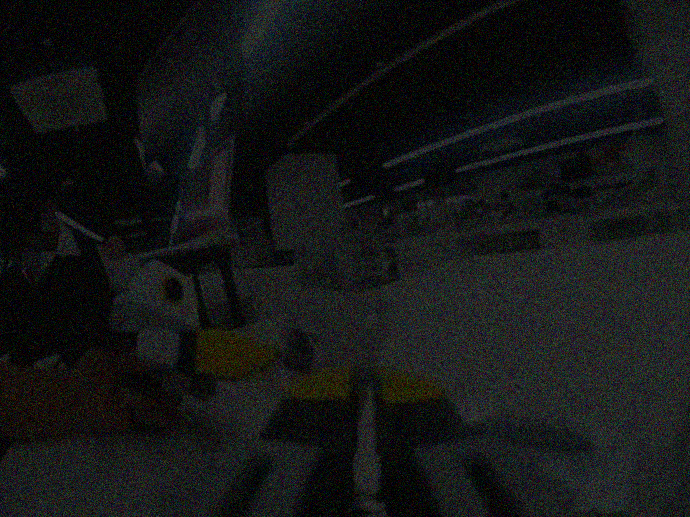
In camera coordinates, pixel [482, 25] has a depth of one thousand nine hundred forty-nine millimetres.
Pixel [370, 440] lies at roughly one hundred sixty-five millimetres from the camera.
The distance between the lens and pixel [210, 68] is five hundred fifty-six millimetres.
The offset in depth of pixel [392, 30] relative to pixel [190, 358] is one thousand nine hundred seventy-two millimetres.
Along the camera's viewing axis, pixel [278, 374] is one hundred forty-six millimetres out.
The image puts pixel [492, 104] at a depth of three thousand five hundred ninety-three millimetres.
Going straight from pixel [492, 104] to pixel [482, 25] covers one thousand eight hundred seventy-six millimetres.
